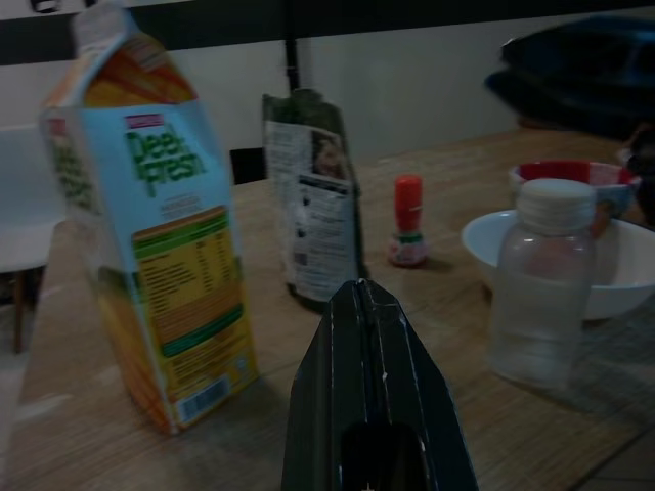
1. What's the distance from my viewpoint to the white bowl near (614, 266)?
I'd estimate 35.5 cm.
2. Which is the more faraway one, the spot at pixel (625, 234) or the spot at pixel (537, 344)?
The spot at pixel (625, 234) is the more distant one.
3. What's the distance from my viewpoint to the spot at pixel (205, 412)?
Roughly 24.3 cm.
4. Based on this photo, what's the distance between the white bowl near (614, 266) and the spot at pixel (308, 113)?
Straight line: 29.4 cm.
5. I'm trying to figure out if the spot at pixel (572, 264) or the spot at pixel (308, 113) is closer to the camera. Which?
The spot at pixel (572, 264).
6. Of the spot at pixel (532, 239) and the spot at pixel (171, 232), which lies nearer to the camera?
The spot at pixel (171, 232) is nearer.
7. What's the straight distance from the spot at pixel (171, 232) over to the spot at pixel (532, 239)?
My estimate is 19.2 cm.
